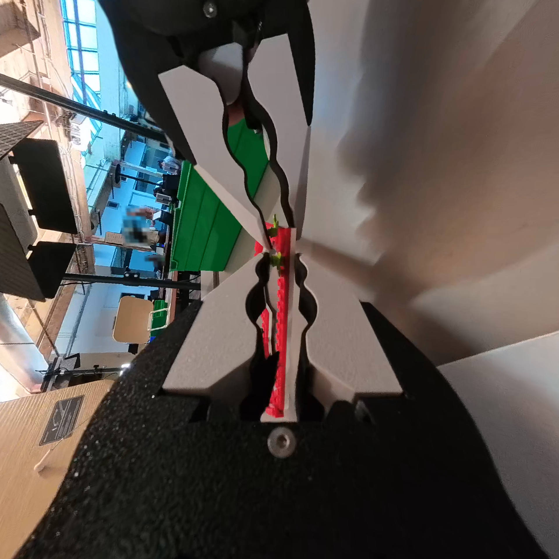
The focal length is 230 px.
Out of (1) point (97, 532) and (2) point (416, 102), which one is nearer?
(1) point (97, 532)

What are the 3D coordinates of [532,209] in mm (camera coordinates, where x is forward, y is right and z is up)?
(91, 98, 27)

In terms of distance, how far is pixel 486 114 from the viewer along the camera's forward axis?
10.9cm

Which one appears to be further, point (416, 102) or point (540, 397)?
point (416, 102)

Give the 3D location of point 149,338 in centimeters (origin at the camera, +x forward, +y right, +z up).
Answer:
(188.3, -104.2, -47.1)

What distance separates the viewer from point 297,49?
0.387 feet

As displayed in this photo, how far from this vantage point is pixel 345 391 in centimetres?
6.4

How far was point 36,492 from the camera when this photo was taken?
0.988 ft

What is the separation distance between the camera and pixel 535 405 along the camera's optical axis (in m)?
0.083

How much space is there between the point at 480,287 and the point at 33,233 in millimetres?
825

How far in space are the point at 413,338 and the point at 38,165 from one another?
714mm

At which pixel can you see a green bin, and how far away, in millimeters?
(205, 217), 380 millimeters

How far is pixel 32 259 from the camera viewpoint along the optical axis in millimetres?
534

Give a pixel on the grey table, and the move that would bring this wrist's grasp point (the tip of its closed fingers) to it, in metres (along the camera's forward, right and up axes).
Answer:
(453, 151), offset (-0.033, 0.088, 0.050)

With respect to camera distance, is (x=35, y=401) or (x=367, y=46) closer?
(x=367, y=46)

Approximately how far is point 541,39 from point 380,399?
0.155 meters

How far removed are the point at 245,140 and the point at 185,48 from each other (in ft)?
0.695

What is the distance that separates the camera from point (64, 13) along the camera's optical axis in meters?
4.387

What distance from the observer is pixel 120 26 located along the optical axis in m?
0.104
